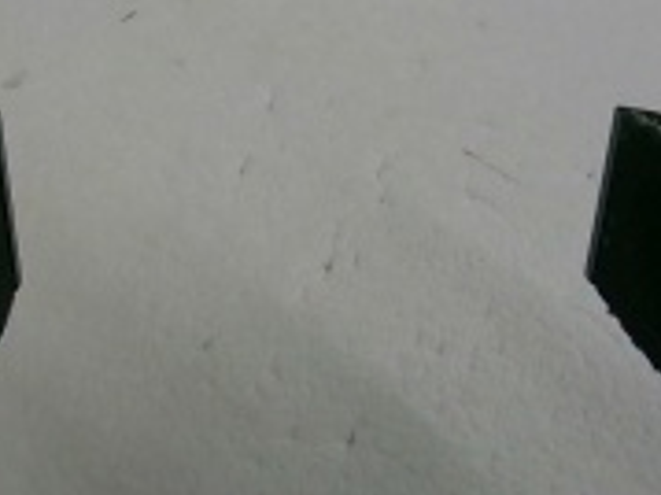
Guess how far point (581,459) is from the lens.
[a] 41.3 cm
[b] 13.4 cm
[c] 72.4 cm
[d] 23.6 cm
b
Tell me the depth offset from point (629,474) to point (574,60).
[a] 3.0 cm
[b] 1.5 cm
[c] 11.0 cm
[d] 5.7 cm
d
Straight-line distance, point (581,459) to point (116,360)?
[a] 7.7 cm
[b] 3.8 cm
a
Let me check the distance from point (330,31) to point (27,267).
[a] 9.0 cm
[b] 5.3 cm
a
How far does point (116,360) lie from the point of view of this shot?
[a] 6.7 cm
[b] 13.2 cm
b
